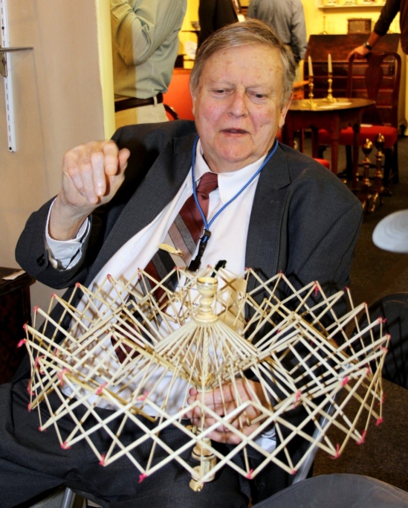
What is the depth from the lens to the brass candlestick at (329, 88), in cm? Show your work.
Edges: (330, 72), (330, 102)
True span across the line of sight ≈ 22.3 cm
Span in pixels = 102 − 72 = 30 px
Focal length ≈ 590 px
Distance = focal length × true span ÷ span in pixels = 590 × 22.3 ÷ 30 = 438.6 cm
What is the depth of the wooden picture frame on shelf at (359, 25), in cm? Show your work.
Edges: (347, 26), (371, 26)
True span across the line of sight ≈ 30.4 cm
Span in pixels = 371 − 347 = 24 px
Distance = focal length × true span ÷ span in pixels = 590 × 30.4 ÷ 24 = 747.3 cm
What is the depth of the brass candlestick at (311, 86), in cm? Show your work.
Edges: (308, 76), (312, 108)
True span across the line of sight ≈ 23.3 cm
Span in pixels = √((312 − 308)² + (108 − 76)²) = 32 px
Distance = focal length × true span ÷ span in pixels = 590 × 23.3 ÷ 32 = 429.6 cm
